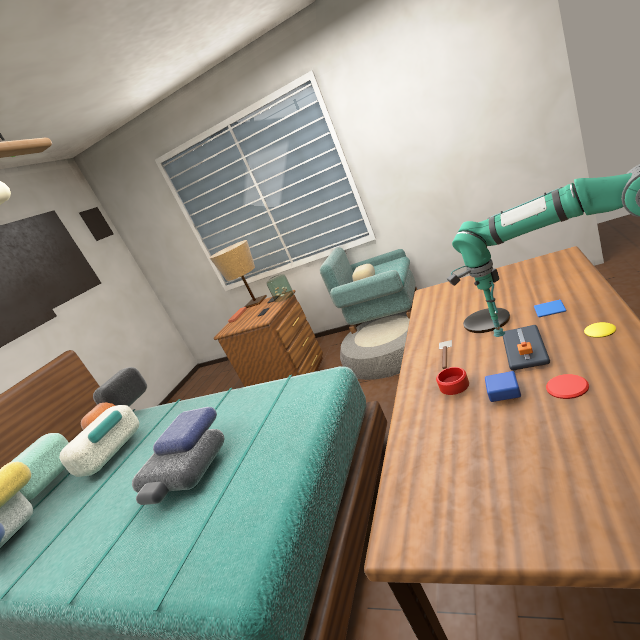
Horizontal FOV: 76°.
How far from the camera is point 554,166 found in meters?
3.057

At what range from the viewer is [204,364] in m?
4.964

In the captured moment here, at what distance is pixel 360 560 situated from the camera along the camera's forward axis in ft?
5.661

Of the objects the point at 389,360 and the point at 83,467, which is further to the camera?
the point at 389,360

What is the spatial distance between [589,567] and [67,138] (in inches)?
170.30

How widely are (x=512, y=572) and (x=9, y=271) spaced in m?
3.981

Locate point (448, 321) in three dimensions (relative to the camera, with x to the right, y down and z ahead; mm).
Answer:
(567, 7, 1795)

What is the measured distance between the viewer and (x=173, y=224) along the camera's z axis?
13.777 feet

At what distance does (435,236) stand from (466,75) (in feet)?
3.939

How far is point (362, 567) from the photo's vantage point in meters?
1.798

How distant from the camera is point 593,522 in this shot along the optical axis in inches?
32.04

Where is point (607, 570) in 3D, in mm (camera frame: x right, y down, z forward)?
(518, 451, 733)

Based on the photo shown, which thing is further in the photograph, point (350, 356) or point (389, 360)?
point (350, 356)

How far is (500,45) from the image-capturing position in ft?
9.237

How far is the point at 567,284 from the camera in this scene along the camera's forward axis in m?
1.661

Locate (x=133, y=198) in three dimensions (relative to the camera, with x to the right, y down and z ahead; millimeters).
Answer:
(-1919, -1250, 4186)

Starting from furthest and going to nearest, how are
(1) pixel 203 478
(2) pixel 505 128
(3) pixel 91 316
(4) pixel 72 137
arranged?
(3) pixel 91 316
(4) pixel 72 137
(2) pixel 505 128
(1) pixel 203 478

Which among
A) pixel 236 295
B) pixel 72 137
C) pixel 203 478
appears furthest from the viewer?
pixel 236 295

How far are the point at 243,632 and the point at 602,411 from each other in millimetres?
1159

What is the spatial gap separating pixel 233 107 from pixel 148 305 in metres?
2.303

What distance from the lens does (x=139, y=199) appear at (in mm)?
4172

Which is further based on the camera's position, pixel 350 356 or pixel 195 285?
pixel 195 285

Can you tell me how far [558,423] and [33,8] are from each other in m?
2.478
